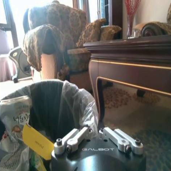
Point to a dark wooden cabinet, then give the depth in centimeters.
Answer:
(144, 53), 59.7 centimeters

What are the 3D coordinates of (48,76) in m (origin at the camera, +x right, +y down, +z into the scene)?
(-0.411, -0.077, 1.299)

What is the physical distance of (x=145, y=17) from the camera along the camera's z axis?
2.516 metres

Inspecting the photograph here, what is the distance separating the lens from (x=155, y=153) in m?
0.691

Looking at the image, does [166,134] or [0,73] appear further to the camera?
[0,73]

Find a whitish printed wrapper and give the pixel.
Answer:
[12,118]

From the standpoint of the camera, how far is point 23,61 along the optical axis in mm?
2600

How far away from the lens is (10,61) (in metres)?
2.715

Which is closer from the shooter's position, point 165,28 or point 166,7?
point 165,28

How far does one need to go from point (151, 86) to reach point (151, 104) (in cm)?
70.6

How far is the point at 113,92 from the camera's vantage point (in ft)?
5.222

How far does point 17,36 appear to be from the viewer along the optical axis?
10.864ft

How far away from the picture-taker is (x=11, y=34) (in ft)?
10.542

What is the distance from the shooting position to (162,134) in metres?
0.825

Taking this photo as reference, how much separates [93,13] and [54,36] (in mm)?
2668

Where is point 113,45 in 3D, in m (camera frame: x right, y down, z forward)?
(0.176, -0.185, 0.724)

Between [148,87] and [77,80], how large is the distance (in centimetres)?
89.3

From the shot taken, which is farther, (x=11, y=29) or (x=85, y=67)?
(x=11, y=29)

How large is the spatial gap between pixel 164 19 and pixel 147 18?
34.2 cm

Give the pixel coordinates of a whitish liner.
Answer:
[77,103]
